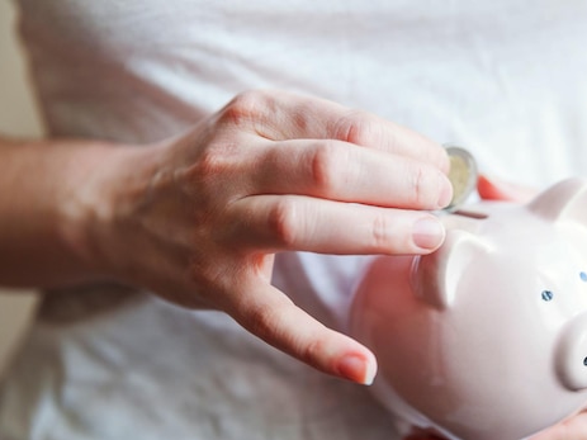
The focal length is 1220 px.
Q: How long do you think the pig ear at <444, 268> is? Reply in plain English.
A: The true length of the pig ear at <444, 268>, not its pixel size, is 3.2 cm.
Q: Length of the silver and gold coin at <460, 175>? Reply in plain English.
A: Tip to tip, the silver and gold coin at <460, 175> measures about 2.5 cm.
